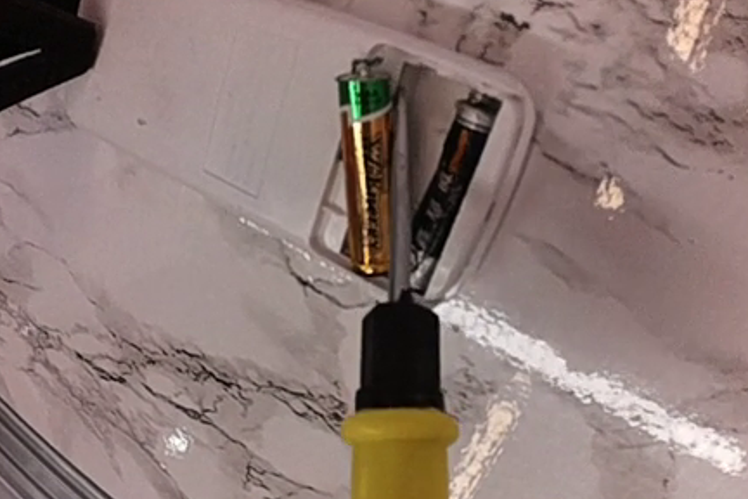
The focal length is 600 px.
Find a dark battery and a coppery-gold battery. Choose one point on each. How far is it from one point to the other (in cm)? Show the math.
Dark battery: at (468, 137), depth ≈ 11.5 cm
Coppery-gold battery: at (364, 89), depth ≈ 11.1 cm
Offset in the image plane ≈ 2.2 cm
Depth offset = 11.5 − 11.1 = 0.4 cm
Straight-line distance = √(offset in the image plane² + depth offset²) = √(2.2² + 0.4²) = 2.2 cm
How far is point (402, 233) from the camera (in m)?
0.11
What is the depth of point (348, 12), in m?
0.13
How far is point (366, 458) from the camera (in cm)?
8.7
